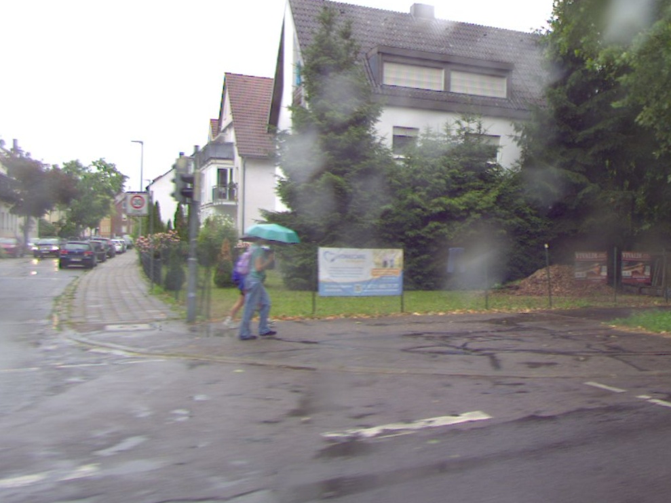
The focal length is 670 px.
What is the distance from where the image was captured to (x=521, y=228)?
23.9 metres

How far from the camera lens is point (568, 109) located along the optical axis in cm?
2373

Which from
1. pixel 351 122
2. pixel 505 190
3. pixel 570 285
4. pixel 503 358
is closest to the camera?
pixel 503 358

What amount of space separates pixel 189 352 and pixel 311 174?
14.0 metres

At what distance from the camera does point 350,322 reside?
12.2 m

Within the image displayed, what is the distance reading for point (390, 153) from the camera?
89.1 feet

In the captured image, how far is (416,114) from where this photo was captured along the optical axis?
27.4 meters

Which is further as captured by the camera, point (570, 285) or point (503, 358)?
point (570, 285)

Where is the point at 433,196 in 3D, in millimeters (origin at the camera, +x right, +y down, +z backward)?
(3430, -1816, -22833)

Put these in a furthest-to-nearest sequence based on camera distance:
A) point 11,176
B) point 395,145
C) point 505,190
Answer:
point 11,176 > point 395,145 > point 505,190

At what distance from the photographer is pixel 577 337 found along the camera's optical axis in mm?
10197

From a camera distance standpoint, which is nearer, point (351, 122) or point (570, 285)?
point (570, 285)

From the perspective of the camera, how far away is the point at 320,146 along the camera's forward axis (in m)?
22.0

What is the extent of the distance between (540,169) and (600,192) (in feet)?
7.67

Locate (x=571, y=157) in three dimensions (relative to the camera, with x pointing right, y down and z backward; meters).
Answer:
(8.72, -3.35, -23.70)

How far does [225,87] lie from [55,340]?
3915cm

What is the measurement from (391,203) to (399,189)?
659 millimetres

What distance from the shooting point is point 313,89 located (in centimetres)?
2271

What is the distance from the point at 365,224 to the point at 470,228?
3.73 metres

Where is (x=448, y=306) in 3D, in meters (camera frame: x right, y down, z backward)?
(2.67, 1.23, -15.43)

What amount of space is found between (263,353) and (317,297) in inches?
346

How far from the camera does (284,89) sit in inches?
1185

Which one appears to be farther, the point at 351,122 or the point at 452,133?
the point at 452,133
